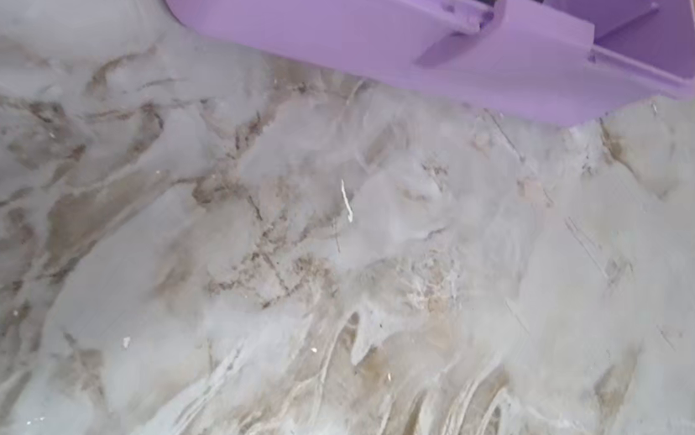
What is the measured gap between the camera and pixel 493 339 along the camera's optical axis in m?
0.291

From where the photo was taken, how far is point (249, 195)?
0.234 m

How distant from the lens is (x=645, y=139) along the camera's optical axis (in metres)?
0.399

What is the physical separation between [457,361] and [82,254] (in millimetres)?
176

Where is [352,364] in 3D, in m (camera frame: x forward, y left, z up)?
(0.245, -0.002, -0.061)

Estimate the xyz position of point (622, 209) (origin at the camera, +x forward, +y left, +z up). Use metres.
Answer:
(0.371, -0.177, 0.003)

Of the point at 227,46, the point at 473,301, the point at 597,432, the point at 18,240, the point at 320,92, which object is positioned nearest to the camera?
the point at 18,240

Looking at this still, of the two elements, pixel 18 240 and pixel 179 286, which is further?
pixel 179 286

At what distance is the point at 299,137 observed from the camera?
0.827ft

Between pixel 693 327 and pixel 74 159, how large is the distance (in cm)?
39.6

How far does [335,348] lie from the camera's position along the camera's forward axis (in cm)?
24.2

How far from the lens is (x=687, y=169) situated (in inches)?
16.64

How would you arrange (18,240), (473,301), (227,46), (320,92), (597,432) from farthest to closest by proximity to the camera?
(597,432), (473,301), (320,92), (227,46), (18,240)

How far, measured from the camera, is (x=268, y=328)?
227 millimetres

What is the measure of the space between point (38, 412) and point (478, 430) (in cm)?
19.4

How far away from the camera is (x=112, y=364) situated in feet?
0.635

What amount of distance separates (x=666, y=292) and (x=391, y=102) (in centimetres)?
23.6

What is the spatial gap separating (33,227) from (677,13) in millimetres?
323

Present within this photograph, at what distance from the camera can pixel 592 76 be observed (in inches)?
10.23

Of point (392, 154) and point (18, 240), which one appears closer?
point (18, 240)

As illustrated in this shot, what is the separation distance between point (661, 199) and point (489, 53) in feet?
0.786

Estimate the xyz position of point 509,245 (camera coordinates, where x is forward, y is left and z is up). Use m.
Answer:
(0.310, -0.088, -0.016)

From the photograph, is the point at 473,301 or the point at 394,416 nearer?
the point at 394,416
